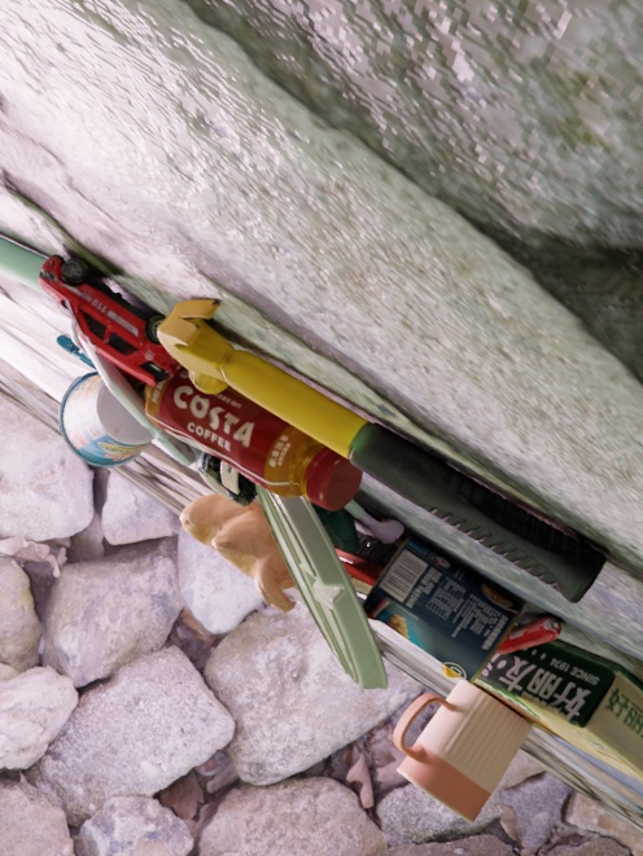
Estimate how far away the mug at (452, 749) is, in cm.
110.2
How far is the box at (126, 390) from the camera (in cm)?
96.5
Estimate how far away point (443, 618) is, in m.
0.934
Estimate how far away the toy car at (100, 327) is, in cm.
83.0
